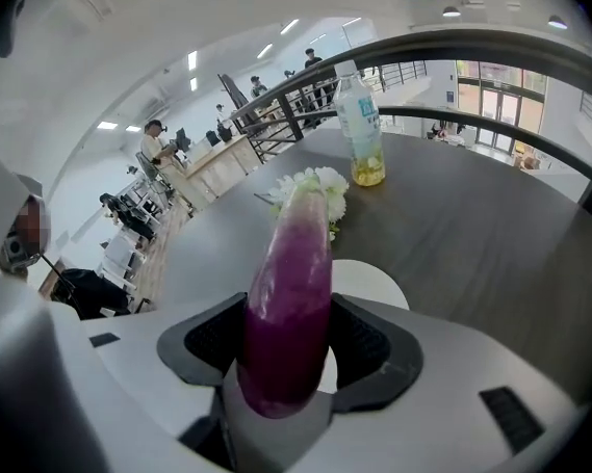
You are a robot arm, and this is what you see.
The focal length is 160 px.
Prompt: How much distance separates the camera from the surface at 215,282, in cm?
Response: 29.0 centimeters.

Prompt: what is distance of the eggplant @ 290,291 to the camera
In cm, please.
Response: 8.0 centimeters from the camera.

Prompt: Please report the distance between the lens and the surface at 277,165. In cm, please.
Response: Depth: 50.9 centimeters.

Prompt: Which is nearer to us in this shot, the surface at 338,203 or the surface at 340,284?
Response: The surface at 340,284 is nearer.

